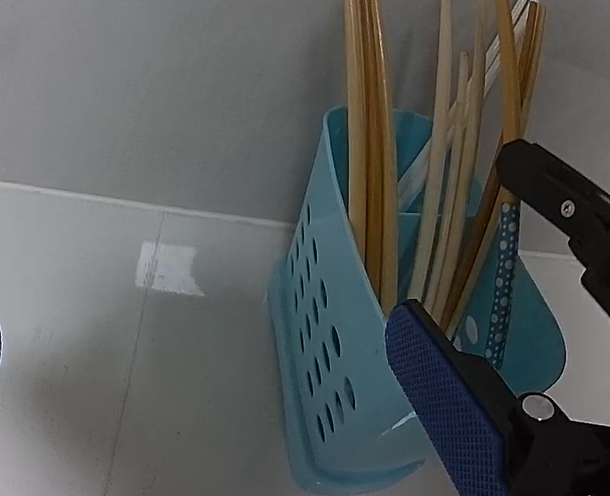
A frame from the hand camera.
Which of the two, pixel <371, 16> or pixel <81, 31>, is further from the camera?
pixel <81, 31>
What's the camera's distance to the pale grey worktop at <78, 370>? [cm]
24.5 cm, roughly.
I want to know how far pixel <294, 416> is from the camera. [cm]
The camera is 25.1 cm from pixel <294, 416>.
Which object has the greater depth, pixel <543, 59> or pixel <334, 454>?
That's pixel <543, 59>.
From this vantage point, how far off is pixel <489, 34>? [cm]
The camera is 24.5 cm from pixel <489, 34>.
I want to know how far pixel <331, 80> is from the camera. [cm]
Around 27.1 cm.
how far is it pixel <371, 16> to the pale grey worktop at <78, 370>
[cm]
23.4 cm
